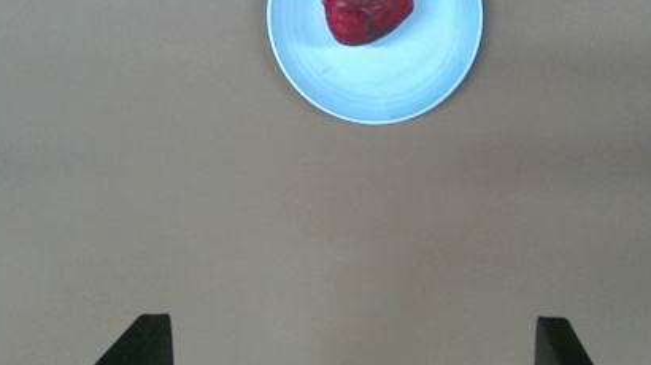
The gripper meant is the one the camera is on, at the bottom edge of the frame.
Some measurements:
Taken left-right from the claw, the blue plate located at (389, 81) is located 7 millimeters to the right.
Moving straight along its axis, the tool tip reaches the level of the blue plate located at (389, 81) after 443 millimeters.
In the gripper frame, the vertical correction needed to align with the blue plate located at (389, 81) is 62 millimeters up.
